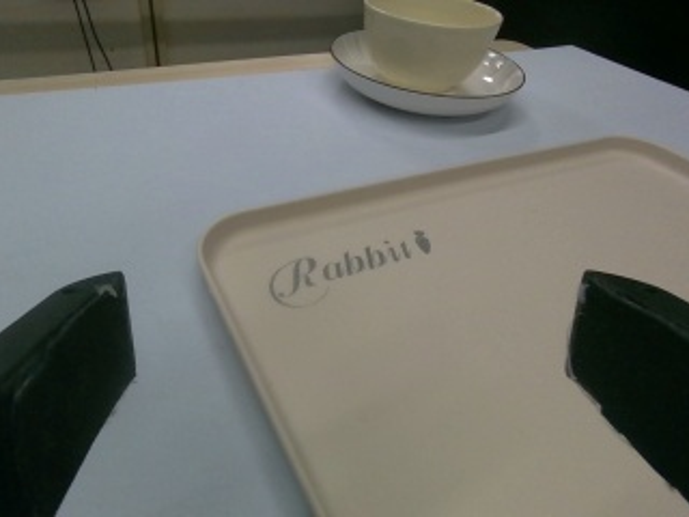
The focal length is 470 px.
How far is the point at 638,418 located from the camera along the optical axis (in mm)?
81

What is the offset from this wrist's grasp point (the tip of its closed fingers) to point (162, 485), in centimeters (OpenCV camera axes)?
(-6.2, 7.1, 4.2)

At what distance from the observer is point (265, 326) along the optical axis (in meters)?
0.210

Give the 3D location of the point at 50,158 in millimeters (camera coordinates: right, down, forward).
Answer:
(-195, -67, 293)

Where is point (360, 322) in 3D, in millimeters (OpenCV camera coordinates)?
(7, 30, 222)

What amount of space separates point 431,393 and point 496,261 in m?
0.103

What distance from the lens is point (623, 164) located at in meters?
0.387

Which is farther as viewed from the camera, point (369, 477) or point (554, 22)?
point (554, 22)

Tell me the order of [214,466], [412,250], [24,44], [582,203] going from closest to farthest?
[214,466], [412,250], [582,203], [24,44]

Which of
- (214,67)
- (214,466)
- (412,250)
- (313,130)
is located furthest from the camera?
(214,67)

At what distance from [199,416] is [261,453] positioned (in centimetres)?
2.8

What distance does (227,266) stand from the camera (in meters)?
0.235

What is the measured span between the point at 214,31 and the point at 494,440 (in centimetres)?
152.1

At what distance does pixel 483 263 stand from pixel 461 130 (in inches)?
7.02

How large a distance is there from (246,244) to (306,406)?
100 millimetres

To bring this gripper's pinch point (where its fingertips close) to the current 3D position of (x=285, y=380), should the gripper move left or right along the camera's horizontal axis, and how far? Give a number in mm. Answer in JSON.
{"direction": "left", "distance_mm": 24}

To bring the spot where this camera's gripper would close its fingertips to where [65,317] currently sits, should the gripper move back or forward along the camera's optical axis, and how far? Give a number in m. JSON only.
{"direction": "back", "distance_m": 0.045}

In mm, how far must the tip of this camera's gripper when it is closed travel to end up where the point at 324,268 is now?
132

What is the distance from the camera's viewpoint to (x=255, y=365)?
192mm

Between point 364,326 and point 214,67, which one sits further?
point 214,67

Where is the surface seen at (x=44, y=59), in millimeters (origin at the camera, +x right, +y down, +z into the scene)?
(-812, -540, 1189)

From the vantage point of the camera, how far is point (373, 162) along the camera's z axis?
344 mm

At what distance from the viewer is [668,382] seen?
0.249 feet

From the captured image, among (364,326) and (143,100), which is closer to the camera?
(364,326)

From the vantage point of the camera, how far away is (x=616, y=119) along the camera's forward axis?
467mm

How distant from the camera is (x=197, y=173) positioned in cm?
30.4

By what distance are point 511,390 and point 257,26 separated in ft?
5.013
